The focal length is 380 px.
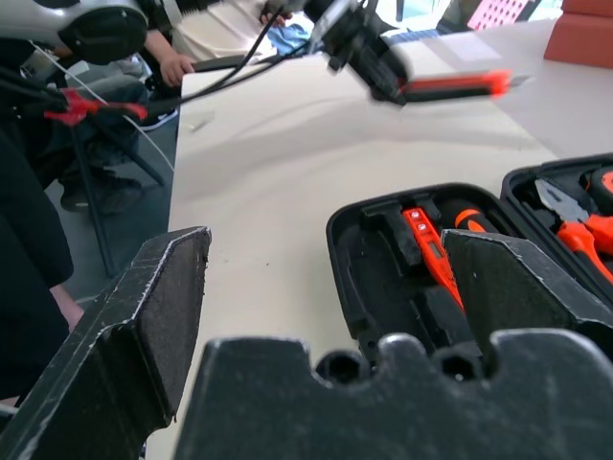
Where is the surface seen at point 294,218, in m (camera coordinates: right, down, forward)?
(-0.006, -0.010, 0.341)

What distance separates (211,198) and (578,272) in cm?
30.3

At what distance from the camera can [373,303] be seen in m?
0.255

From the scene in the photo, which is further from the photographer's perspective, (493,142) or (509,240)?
(493,142)

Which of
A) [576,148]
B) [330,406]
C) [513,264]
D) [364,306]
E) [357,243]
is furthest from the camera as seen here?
[576,148]

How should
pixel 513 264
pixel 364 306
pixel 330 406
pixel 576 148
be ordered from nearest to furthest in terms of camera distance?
pixel 330 406 → pixel 513 264 → pixel 364 306 → pixel 576 148

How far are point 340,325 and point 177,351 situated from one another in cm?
19.7

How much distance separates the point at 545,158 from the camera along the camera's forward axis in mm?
371

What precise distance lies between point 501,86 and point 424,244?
197 millimetres

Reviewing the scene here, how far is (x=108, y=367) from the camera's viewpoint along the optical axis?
5.8 centimetres

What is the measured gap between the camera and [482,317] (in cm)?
8.6

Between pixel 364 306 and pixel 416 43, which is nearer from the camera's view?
pixel 364 306

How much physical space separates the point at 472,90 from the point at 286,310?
10.92 inches

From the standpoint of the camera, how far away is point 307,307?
0.272 metres

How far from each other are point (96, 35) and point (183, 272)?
1.028ft

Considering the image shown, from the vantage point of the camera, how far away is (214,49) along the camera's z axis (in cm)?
103.4

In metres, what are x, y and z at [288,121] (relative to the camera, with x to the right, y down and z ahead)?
(-0.015, -0.134, 0.466)

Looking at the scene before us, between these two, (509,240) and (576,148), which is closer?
(509,240)

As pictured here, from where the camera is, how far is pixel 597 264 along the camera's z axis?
242mm

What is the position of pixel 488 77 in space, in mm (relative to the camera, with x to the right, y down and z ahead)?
(180, -146, 358)

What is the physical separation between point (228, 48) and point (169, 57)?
0.589ft

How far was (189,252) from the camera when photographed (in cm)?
8.5

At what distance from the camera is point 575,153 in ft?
1.223
